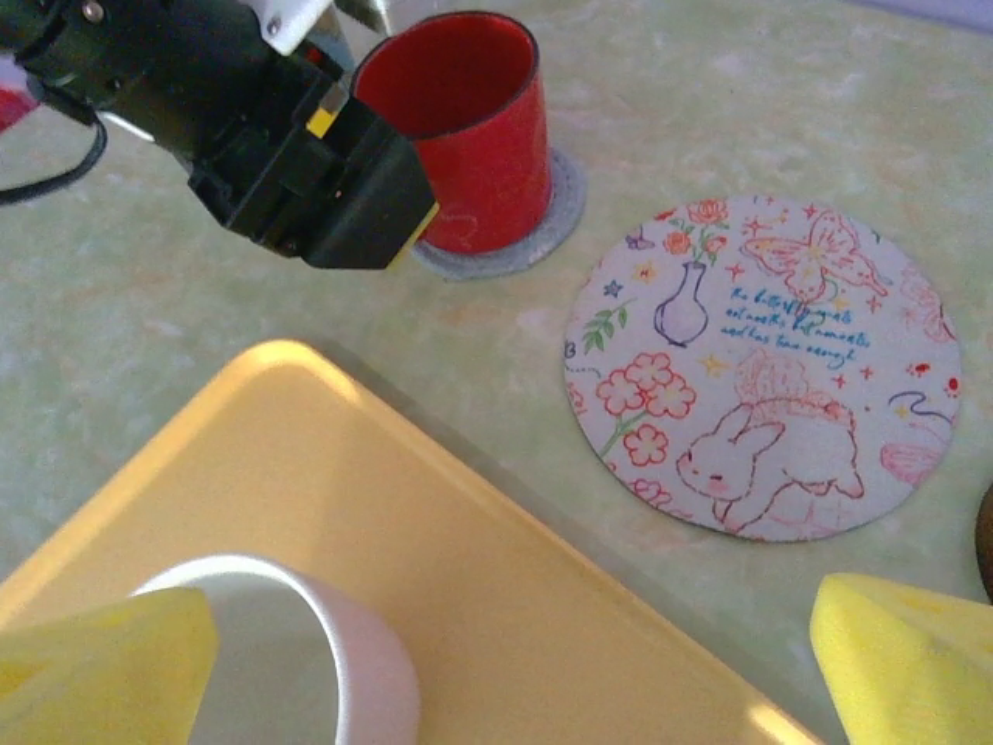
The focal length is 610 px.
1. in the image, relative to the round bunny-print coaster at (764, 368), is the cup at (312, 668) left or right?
left
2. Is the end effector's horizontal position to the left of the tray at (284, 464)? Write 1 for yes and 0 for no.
0
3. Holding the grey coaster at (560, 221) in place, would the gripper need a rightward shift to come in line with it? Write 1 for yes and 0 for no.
1
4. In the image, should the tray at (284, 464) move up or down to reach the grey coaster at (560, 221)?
up
